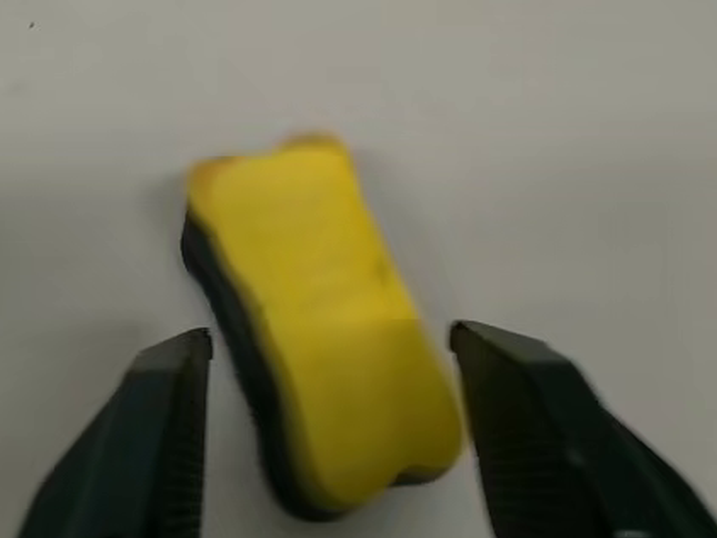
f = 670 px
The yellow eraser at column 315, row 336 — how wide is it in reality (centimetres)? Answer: 3.4 cm
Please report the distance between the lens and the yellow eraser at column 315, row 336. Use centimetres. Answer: 11.3 cm
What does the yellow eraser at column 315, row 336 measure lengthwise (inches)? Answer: 2.5 in
